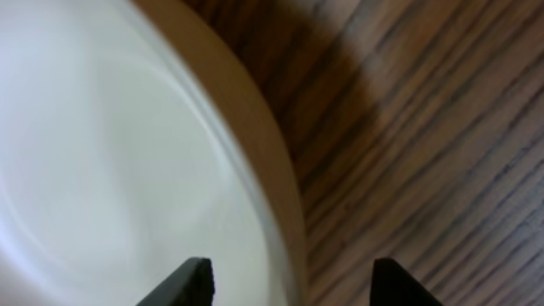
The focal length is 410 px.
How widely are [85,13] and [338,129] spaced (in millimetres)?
78

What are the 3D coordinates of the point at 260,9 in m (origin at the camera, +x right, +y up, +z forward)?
(-0.003, 0.040, 0.114)

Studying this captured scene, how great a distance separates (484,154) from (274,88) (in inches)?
2.44

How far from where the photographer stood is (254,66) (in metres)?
0.120

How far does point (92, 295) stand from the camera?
0.155 m

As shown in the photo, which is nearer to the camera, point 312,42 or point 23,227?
point 312,42

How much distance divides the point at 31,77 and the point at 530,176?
0.149m

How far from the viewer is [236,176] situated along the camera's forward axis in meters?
0.123

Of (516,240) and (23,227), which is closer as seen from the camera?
(516,240)

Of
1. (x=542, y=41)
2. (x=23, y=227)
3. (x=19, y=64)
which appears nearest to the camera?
(x=542, y=41)

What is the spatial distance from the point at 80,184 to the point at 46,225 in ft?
0.080

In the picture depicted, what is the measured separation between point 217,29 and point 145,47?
0.068ft

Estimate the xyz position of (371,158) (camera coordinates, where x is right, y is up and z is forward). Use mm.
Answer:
(29, -2, 121)

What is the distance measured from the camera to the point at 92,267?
15.1 centimetres

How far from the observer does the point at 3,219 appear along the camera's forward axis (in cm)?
15.2

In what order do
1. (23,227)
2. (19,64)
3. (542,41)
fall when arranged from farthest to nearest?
1. (23,227)
2. (19,64)
3. (542,41)

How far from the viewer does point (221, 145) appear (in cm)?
12.0

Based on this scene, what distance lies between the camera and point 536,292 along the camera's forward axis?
0.123 meters

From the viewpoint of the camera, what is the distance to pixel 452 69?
0.351ft

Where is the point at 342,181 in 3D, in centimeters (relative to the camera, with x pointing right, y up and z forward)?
(2.1, -0.9, 12.6)

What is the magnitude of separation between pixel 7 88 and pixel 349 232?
0.385 ft

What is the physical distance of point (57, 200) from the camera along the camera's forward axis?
0.144m
